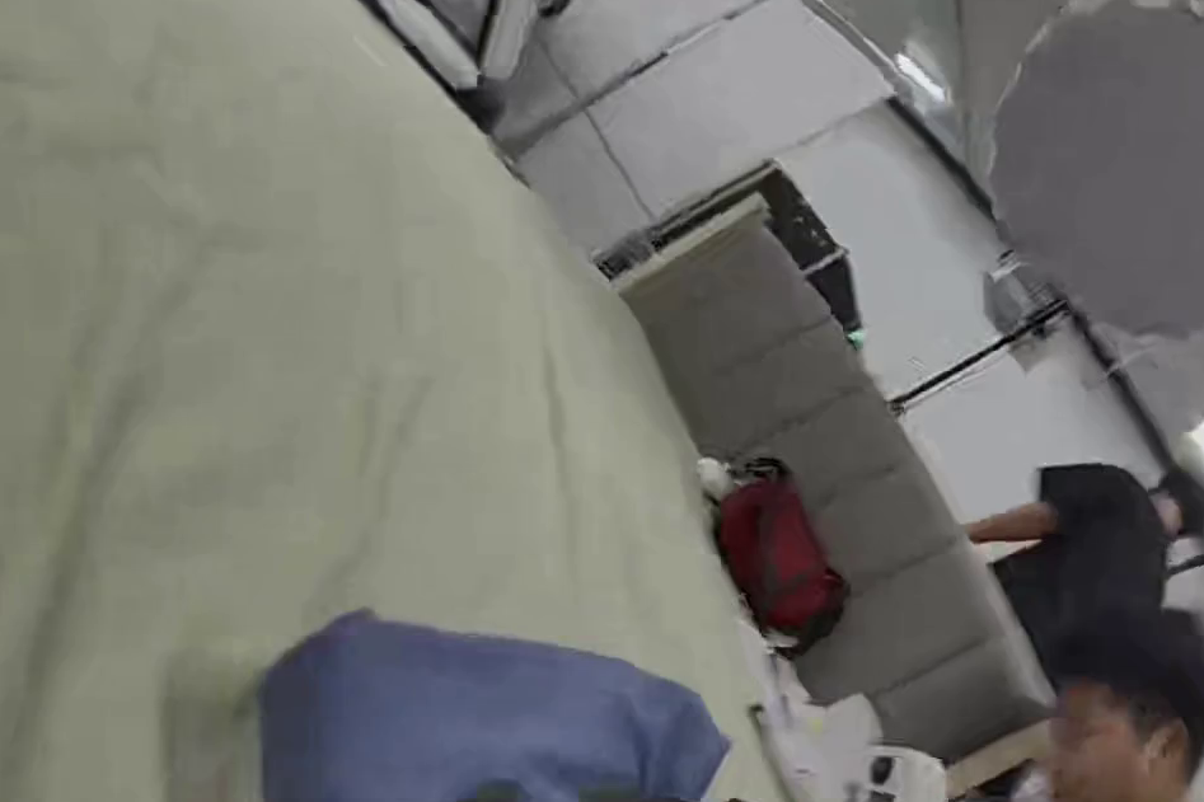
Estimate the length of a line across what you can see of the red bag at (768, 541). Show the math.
Physical span ~ 27.1 cm
Endpoints: (739, 484), (819, 640)
Apparent span = sqrt((819 - 739)**2 + (640 - 484)**2) = 175 px
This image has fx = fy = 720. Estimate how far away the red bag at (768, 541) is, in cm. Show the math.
Distance = focal length * physical span / apparent span = 720 * 27.1 / 175 = 111.5 cm
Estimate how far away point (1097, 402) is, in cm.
536.7
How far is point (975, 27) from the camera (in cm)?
643.8
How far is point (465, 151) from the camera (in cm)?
88.8
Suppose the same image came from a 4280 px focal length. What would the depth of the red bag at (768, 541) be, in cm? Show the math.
Distance = focal length * physical span / apparent span = 4280 * 27.1 / 175 = 662.8 cm
